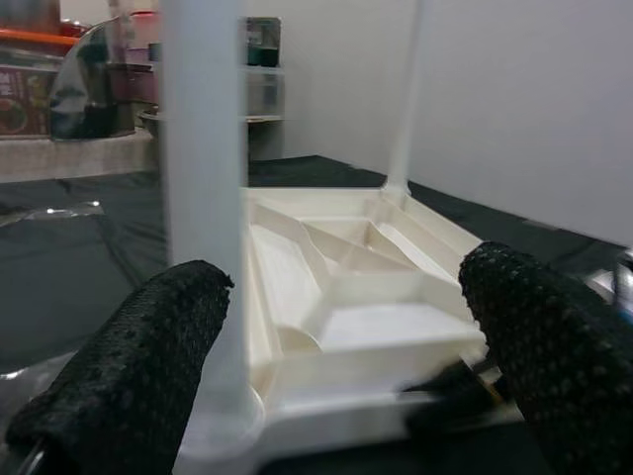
From the camera, how far is point (289, 420)?
Answer:
Approx. 242 millimeters.
Distance between point (540, 372) and point (229, 438) please
Answer:
Approx. 189 millimeters.
Tell me the distance from the camera to point (178, 440).
Answer:
Approx. 73 millimeters.
What distance is point (334, 237) from the camera at?
Answer:
Approx. 463 millimeters.
Quick one: how much further out is point (342, 318) than point (229, 438)?
Answer:
Approx. 137 millimeters.
For this photo, is point (284, 275) or point (540, 372) closer to the camera?
Answer:
Point (540, 372).
